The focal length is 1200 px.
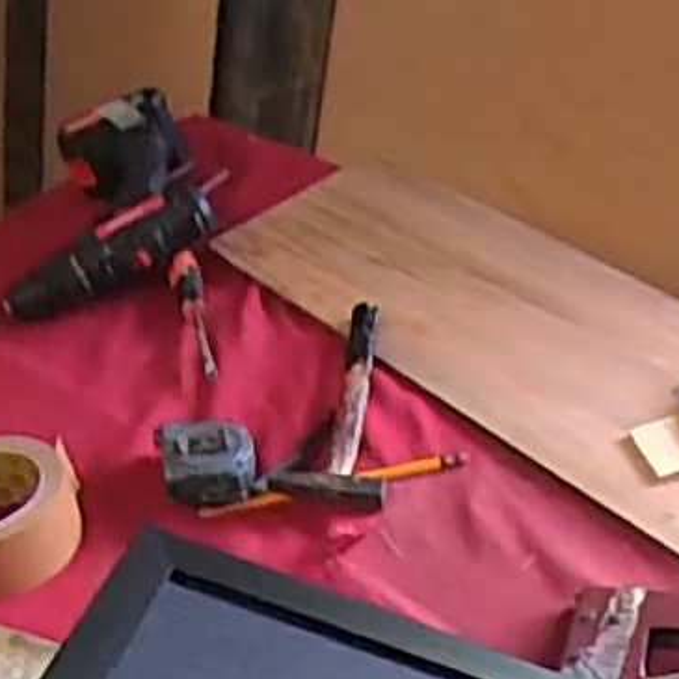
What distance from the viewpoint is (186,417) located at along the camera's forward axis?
2.883 ft

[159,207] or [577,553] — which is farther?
[159,207]

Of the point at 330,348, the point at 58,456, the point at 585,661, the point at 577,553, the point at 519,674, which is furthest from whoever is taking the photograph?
the point at 330,348

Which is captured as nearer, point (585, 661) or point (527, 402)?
point (585, 661)

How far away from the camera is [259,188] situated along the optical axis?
44.49 inches

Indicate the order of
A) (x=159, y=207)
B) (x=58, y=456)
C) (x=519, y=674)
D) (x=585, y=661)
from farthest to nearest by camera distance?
1. (x=159, y=207)
2. (x=58, y=456)
3. (x=585, y=661)
4. (x=519, y=674)

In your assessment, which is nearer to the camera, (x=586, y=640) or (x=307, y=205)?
(x=586, y=640)

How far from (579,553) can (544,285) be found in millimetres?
279

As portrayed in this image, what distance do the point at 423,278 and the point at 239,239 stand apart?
18.3cm

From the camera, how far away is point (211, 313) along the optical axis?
980mm

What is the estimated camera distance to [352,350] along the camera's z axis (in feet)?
2.96

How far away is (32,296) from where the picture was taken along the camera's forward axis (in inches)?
39.16

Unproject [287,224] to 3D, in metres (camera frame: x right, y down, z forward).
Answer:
(-0.045, -0.101, 1.066)

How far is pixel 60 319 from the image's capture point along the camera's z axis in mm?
998

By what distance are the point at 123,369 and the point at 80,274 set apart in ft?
0.33

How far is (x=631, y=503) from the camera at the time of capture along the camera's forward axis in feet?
2.49

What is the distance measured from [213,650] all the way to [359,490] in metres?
0.35

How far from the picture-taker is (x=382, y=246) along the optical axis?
1.02 meters

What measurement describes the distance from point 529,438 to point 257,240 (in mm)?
354

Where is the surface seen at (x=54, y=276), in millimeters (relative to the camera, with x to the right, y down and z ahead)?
(-231, -51, 993)

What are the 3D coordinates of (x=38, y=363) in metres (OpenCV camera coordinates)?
(-0.233, 0.019, 0.944)

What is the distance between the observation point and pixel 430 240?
1.03m

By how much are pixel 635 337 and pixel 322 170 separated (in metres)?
0.37
